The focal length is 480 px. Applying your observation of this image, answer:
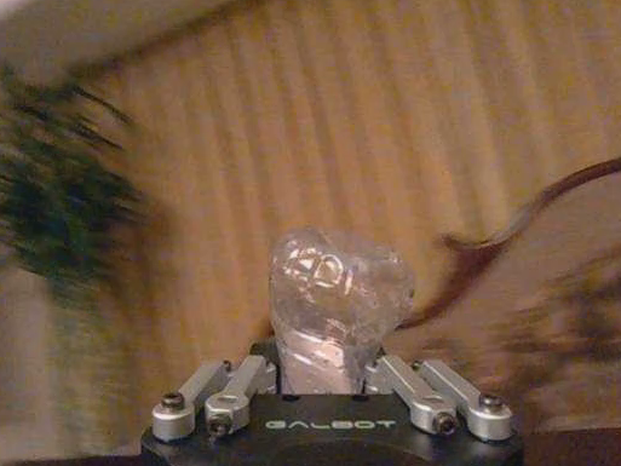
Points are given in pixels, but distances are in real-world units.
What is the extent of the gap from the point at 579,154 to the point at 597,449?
1629 millimetres

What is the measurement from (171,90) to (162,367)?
1.406 m

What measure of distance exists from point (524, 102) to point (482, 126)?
0.171 m

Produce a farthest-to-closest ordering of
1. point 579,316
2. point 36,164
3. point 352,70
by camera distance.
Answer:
point 352,70, point 36,164, point 579,316

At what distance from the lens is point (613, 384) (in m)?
1.110

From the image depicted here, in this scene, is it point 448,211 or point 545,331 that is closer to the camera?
point 545,331

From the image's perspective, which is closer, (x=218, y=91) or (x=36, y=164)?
(x=36, y=164)

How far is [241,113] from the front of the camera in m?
2.221

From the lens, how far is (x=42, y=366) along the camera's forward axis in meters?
2.349

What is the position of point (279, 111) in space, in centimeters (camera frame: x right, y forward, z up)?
(-14.4, 215.6, 54.7)

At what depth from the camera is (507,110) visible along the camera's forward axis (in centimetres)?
185.0

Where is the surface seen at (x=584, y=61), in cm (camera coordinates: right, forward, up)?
(99.6, 177.2, 62.7)

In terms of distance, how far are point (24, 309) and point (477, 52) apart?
243.8 cm

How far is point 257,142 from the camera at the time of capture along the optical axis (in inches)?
86.36

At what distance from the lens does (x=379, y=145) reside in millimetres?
2011

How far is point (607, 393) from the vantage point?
1.110m

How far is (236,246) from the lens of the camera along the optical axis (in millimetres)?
2247

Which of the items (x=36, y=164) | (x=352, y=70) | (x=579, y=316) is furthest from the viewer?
(x=352, y=70)

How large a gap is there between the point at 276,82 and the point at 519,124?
3.406 ft

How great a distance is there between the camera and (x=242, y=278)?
2.244 meters

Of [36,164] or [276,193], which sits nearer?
[36,164]

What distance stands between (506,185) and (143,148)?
5.623 ft

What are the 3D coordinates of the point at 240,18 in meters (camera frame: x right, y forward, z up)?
(-0.329, 2.217, 1.001)
